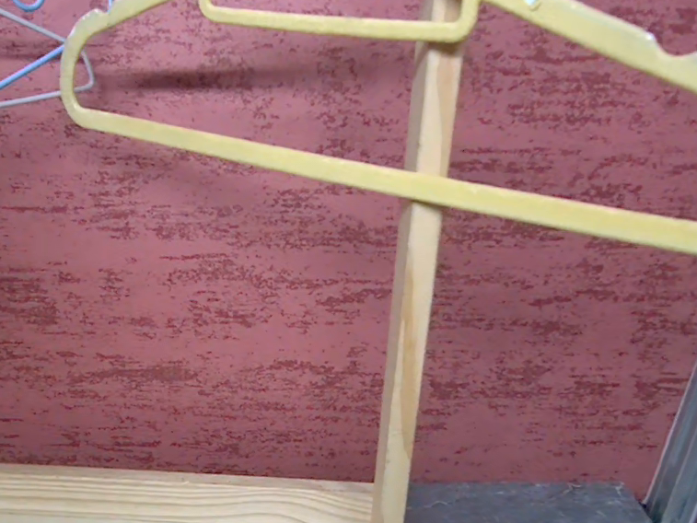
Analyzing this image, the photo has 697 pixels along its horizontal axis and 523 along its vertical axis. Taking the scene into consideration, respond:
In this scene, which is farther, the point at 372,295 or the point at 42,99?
the point at 372,295

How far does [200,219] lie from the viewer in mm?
526

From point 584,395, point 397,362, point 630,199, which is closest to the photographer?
point 397,362

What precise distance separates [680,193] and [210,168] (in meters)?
0.391

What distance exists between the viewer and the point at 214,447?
608 mm

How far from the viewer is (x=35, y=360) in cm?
56.0

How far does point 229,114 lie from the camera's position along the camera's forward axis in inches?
19.69

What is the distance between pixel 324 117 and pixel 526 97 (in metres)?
0.156

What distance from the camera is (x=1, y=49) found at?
468mm

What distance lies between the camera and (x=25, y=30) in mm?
465

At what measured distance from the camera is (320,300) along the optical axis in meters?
0.562

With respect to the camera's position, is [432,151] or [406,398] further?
[406,398]

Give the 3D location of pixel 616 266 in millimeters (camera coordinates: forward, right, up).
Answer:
(579, 231, -9)

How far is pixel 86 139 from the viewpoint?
1.626 ft

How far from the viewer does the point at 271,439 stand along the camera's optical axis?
61.0 centimetres

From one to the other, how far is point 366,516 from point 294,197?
278mm

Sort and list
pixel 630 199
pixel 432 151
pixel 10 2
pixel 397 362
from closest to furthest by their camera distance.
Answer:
pixel 432 151
pixel 397 362
pixel 10 2
pixel 630 199

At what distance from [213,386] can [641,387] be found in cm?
41.6

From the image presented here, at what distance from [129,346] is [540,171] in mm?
387

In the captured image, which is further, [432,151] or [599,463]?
[599,463]

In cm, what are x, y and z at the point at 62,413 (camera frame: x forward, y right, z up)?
(58.3, -29.0, -14.3)

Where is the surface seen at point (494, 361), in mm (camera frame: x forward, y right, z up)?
(598, 135, -92)

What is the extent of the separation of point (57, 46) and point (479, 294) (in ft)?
1.288
